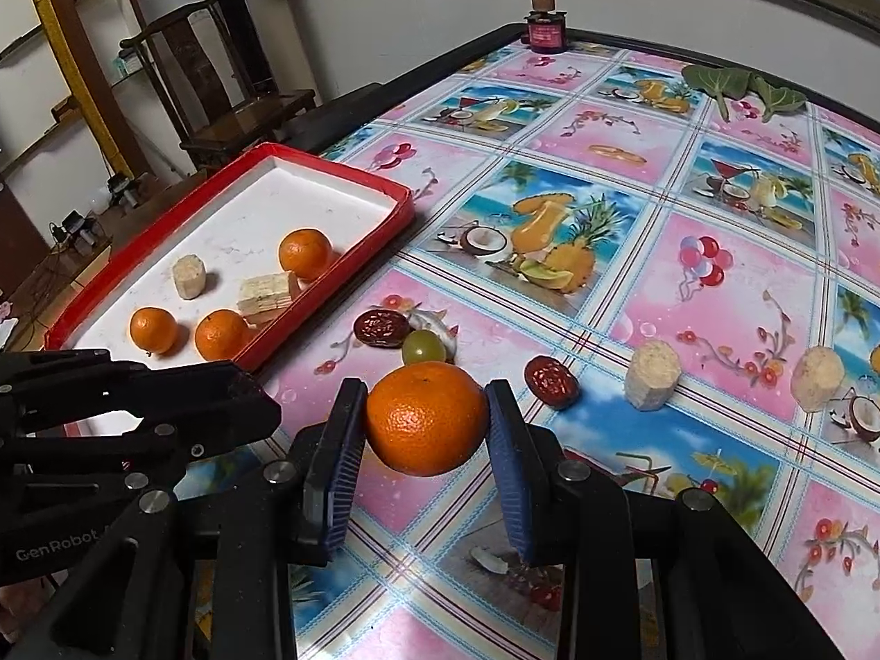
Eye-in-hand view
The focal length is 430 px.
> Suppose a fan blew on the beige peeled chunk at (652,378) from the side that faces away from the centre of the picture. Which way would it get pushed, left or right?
left
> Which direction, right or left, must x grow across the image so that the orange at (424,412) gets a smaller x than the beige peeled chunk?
right
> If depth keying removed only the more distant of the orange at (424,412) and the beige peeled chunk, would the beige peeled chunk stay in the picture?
no
